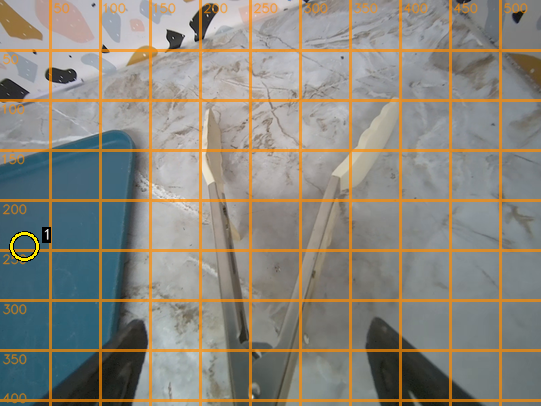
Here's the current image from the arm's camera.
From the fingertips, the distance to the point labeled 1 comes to 268 mm.
